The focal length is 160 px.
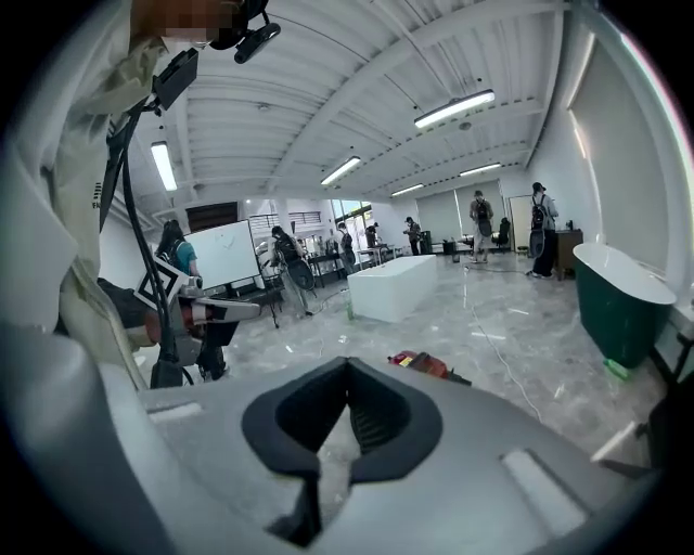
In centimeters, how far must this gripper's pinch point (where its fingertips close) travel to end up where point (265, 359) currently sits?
189.1

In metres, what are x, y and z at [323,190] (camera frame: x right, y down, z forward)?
(-0.732, -2.550, 4.444)

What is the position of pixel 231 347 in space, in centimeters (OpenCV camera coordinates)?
(-162.4, 99.0, 186.3)

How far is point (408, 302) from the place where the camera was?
1.96 metres

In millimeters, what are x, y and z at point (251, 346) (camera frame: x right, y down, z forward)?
(-1276, 920, 1846)

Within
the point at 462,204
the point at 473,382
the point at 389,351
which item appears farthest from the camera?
the point at 462,204

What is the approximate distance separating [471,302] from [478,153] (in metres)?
4.30

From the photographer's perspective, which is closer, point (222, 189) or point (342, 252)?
point (222, 189)

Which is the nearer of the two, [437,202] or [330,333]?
[330,333]

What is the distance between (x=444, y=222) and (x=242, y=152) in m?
5.99

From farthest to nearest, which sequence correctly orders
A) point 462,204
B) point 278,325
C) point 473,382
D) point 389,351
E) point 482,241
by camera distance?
point 462,204, point 482,241, point 278,325, point 389,351, point 473,382

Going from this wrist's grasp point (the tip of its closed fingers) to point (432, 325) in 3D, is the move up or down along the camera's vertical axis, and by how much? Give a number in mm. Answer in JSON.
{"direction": "down", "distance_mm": 481}

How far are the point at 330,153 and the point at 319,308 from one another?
3103 mm

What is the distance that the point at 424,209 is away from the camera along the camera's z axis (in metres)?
5.17

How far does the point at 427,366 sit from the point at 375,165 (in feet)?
13.82

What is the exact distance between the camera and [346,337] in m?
1.75

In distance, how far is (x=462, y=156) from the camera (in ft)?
10.86

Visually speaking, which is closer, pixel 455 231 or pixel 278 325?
pixel 278 325

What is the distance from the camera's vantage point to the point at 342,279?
16.694 feet

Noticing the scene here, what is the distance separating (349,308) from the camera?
2167 mm

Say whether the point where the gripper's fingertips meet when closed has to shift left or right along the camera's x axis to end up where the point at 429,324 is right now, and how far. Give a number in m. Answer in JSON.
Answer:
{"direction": "right", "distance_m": 0.898}

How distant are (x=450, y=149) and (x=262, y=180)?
4.62 metres

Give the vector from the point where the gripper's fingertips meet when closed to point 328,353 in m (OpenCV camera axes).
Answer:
(-0.195, 0.718, 1.405)

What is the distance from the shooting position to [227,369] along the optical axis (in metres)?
1.38

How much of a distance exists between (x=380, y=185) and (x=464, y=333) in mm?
4932

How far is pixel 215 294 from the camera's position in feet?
11.33

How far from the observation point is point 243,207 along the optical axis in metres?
3.62
